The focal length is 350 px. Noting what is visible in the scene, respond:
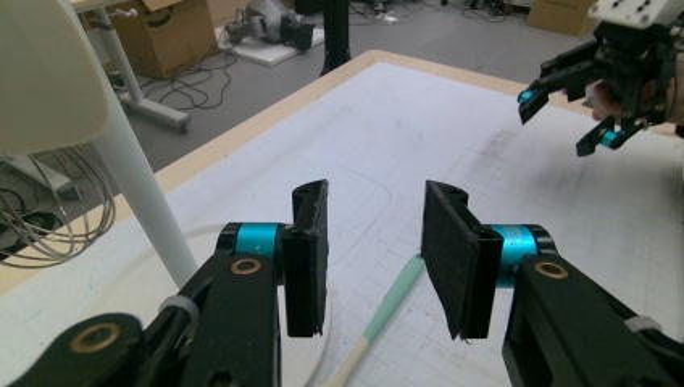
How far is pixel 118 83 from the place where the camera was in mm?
1988

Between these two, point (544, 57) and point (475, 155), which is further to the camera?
point (544, 57)

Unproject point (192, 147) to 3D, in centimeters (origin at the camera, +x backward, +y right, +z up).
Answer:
(-157.5, -67.0, 20.0)

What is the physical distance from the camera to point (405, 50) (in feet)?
7.904

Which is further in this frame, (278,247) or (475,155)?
(475,155)

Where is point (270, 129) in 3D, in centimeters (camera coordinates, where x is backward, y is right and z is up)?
(-52.3, -10.6, 9.3)

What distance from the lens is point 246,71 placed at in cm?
217.1

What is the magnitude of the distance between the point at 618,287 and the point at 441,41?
2.569 m

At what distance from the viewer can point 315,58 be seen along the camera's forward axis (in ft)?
7.592

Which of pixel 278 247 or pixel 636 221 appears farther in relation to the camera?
pixel 636 221

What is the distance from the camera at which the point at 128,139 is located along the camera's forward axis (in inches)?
6.91

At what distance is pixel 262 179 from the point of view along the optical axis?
1.427 feet

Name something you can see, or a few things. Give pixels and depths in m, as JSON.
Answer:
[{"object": "spatula handle", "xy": [391, 300], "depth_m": 0.304}]

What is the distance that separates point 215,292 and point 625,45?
1.413ft

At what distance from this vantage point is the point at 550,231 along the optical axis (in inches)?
14.41

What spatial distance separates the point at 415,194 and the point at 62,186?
1423mm

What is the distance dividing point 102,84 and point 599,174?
1.690 ft

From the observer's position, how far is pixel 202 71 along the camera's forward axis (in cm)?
217.4
